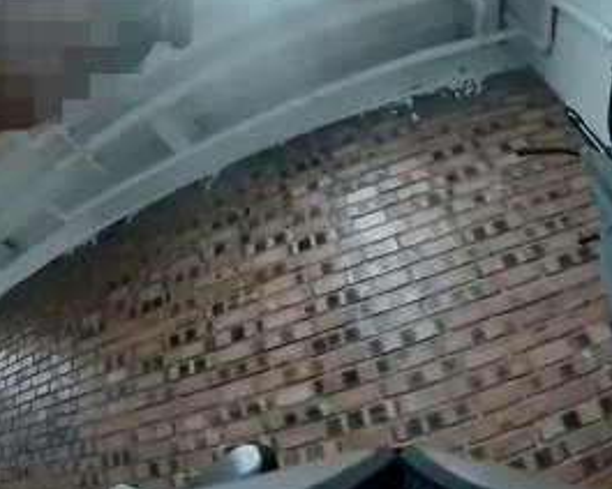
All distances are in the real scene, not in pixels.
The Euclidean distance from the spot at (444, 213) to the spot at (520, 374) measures 559mm.
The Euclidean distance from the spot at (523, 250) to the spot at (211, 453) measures 1135mm.
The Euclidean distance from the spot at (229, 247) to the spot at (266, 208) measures 204mm.
